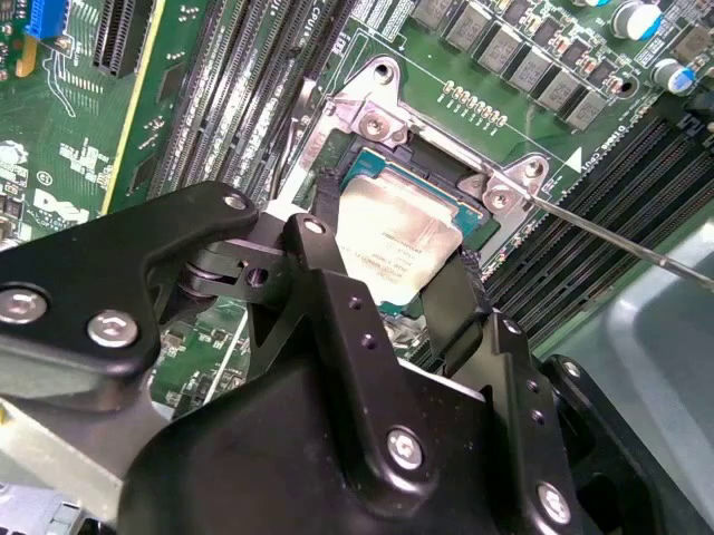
The distance from the camera to the small flat square silver-beige cpu seen at <392, 230> is 14.5 cm.
Between the point at <337, 340> and the point at <276, 76>, the object deeper in the scene is the point at <276, 76>.
Seen from the camera, the point at <471, 215> lies at a depth of 14.5 cm.
